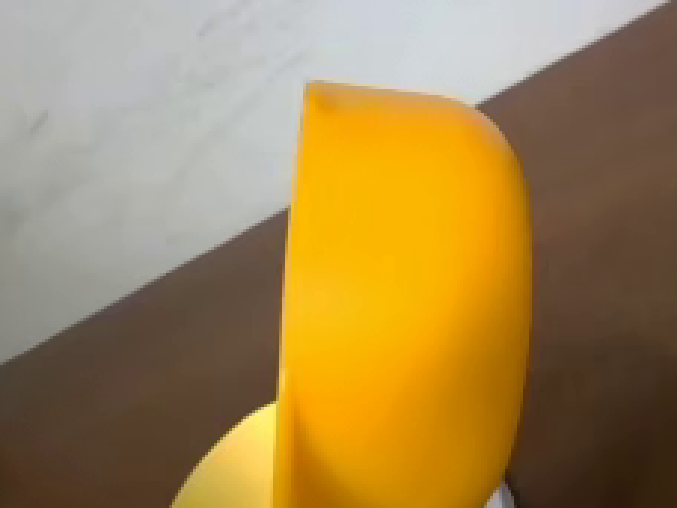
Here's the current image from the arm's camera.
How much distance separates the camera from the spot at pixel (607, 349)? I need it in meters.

0.421m.

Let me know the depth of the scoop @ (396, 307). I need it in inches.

3.9in.

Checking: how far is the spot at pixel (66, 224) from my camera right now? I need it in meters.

0.817m.

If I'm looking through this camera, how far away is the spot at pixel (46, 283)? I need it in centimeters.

88.9cm.

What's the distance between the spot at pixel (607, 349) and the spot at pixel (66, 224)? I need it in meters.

0.531m.

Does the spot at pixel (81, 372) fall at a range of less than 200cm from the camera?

Yep.

